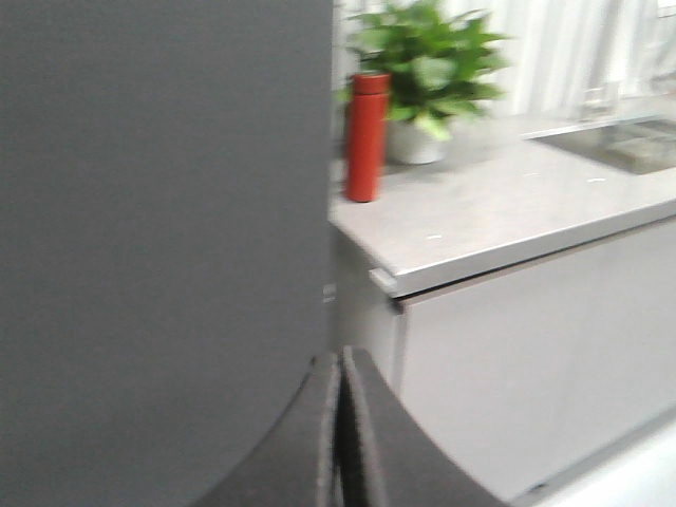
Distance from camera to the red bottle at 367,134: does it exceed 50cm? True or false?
True.
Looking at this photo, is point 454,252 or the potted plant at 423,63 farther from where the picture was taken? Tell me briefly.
I'd go with the potted plant at 423,63.
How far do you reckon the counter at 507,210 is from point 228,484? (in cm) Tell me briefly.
They're about 96.0cm apart.
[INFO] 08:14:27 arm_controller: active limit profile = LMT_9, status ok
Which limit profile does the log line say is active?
The active limit profile is LMT_9.
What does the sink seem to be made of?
Shiny metal, likely stainless steel
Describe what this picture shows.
A light countertop holds a red bottle, a leafy green plant in a white pot and a sink, with a large dark grey panel filling the left side and dark gripper fingers at the bottom.
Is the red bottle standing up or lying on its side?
The red bottle is standing upright.
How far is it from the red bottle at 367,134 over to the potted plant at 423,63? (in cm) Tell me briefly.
Straight line: 18.8cm.
